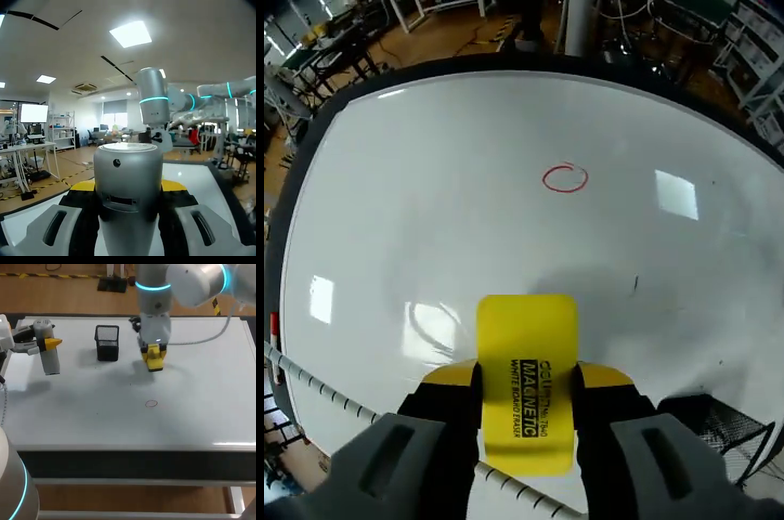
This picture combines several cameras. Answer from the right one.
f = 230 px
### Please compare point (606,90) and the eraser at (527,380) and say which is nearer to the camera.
The eraser at (527,380).

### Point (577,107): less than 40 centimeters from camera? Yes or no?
Yes.

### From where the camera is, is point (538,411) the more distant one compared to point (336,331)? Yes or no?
No.

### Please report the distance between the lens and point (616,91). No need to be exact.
20 centimeters.

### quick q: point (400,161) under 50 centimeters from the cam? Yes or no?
Yes.

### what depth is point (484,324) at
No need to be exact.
10 centimeters.

